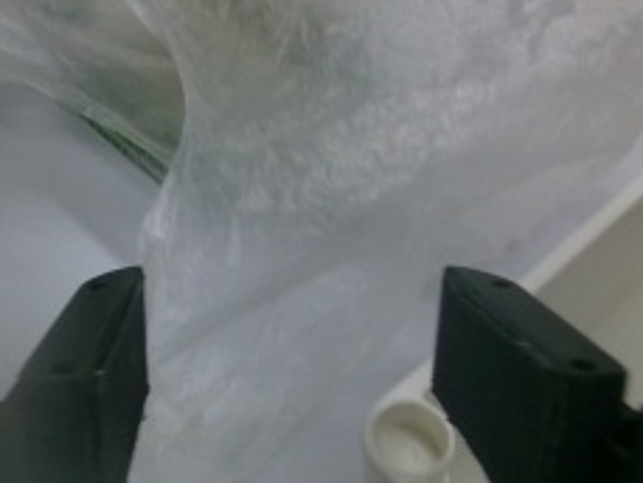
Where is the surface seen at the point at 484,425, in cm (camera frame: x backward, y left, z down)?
(-8.8, -2.3, 2.6)

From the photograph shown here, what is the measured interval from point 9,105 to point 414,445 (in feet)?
1.050

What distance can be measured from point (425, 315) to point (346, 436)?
0.182 ft

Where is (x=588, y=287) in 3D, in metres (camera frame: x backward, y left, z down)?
(-0.194, -0.079, 0.014)

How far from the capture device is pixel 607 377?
0.073 metres

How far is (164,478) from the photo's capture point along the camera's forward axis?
0.666 feet

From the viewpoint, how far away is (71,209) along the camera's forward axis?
288 millimetres

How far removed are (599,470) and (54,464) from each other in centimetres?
6.4

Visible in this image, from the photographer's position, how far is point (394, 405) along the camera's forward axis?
0.136 m

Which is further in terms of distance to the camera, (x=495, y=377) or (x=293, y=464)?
(x=293, y=464)

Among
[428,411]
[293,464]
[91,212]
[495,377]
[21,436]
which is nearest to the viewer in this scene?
[21,436]

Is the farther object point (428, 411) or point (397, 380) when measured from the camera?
point (397, 380)

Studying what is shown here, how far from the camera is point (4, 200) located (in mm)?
294

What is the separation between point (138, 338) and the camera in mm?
88

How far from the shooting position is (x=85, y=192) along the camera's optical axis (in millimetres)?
294

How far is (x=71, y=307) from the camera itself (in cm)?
8.2

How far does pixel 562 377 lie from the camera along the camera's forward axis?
0.073 meters

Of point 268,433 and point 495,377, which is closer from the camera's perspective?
point 495,377

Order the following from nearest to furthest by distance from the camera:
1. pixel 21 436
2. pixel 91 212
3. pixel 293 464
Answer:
pixel 21 436, pixel 293 464, pixel 91 212

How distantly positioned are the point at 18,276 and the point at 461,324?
0.231 metres

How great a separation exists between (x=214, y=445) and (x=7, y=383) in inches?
3.59

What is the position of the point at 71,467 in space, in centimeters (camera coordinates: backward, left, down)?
(-6.7, 2.9, 2.6)

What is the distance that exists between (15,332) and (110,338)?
199mm
